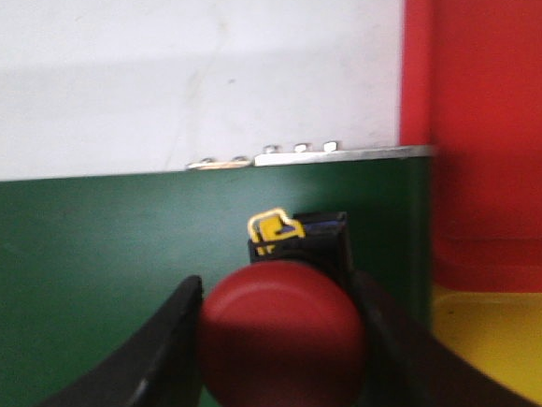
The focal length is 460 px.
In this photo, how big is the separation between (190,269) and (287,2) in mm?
170

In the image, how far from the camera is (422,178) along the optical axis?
0.199 m

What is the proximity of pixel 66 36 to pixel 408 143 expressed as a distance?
0.733 feet

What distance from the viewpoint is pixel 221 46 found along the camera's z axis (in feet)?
0.922

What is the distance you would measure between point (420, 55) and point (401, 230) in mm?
96

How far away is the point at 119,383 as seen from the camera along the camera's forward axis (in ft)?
0.233

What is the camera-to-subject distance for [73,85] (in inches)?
11.58

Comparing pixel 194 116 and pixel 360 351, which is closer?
pixel 360 351

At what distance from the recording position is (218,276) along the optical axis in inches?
8.35

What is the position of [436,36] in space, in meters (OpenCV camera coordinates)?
(0.094, -0.094, 0.259)

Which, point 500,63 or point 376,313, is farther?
point 500,63

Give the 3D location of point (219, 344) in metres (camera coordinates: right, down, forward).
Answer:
(-0.010, 0.028, 0.093)

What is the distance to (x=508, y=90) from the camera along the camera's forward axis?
10.02 inches

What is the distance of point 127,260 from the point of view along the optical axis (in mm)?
218

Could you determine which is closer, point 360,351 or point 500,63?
point 360,351

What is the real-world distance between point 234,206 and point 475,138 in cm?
14.4

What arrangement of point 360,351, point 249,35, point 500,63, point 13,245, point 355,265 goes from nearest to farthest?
point 360,351 < point 355,265 < point 13,245 < point 500,63 < point 249,35

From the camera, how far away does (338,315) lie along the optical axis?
0.296ft

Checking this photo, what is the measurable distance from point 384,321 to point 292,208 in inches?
4.72

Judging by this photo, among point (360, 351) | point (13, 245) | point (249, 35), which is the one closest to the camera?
point (360, 351)

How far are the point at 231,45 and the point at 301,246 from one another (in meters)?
0.197

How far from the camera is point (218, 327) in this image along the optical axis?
93 millimetres

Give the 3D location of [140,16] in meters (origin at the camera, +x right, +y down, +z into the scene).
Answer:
(-0.082, -0.118, 0.287)
